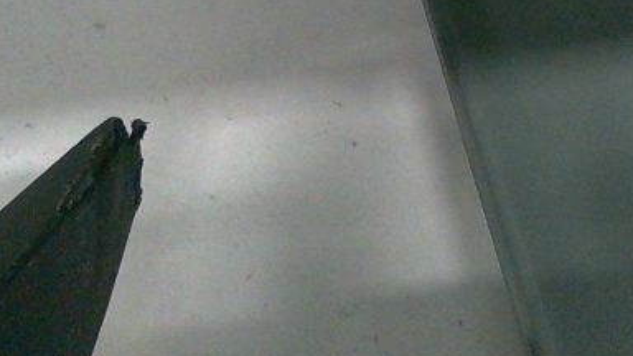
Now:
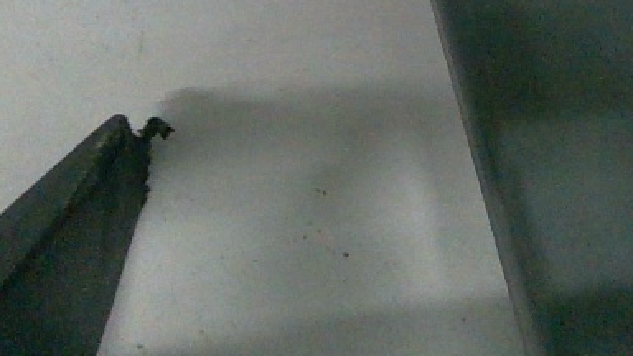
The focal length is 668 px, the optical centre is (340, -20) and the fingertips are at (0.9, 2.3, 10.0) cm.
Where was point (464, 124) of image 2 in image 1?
[437, 50]
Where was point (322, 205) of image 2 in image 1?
[338, 112]
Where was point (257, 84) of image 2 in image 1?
[293, 34]
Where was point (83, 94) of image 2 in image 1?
[170, 37]
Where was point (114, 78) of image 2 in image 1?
[192, 27]
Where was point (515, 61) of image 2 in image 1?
[471, 3]
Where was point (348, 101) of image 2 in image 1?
[357, 45]
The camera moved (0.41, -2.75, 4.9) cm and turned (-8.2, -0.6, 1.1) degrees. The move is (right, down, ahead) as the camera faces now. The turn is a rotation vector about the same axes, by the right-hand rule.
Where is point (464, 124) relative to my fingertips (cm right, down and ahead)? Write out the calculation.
Match in image 1: (437, 50)
Lens distortion: small
With the camera's turn undone = (437, 50) rotated by (8.2, 0.6, -1.1) degrees = (444, -48)
Disparity in y = -48 - 124 = -172 px
Pixels from centre = -48 - (-20) = -28 px
Depth = (focal length * move down - pixels from centre * move ahead) / disparity = (668 * (-2.75) - (-28) * 4.9) / (-172) = (-1837 - (-137.2)) / (-172) = -1699.8 / (-172) = 9.9 cm
Right of the camera = (x - centre x) * depth / focal length = (464 - 340) * 9.9 / 668 = 1.8 cm
Down from the camera = (y - centre y) * depth / focal length = (124 - (-20)) * 9.9 / 668 = 2.1 cm
From the fingertips = (right, down, depth) - fingertips = (1.8, 2.1, 9.9) - (0.9, 2.3, 10.0) = (0.9, -0.2, -0.1) cm
Between the fingers? yes
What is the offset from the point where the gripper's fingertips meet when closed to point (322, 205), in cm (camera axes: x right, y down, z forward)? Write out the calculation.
Match in image 1: (338, 112)
Lens distortion: small
With the camera's turn undone = (338, 112) rotated by (8.2, 0.6, -1.1) degrees = (347, 15)
Disparity in y = 15 - 205 = -190 px
Pixels from centre = 15 - (-20) = 35 px
Depth = (focal length * move down - pixels from centre * move ahead) / disparity = (668 * (-2.75) - 35 * 4.9) / (-190) = (-1837 - 171.5) / (-190) = -2008.5 / (-190) = 10.6 cm
Right of the camera = (x - centre x) * depth / focal length = (322 - 340) * 10.6 / 668 = -0.3 cm
Down from the camera = (y - centre y) * depth / focal length = (205 - (-20)) * 10.6 / 668 = 3.6 cm
From the fingertips = (right, down, depth) - fingertips = (-0.3, 3.6, 10.6) - (0.9, 2.3, 10.0) = (-1.2, 1.3, 0.6) cm
Between the fingers? maybe
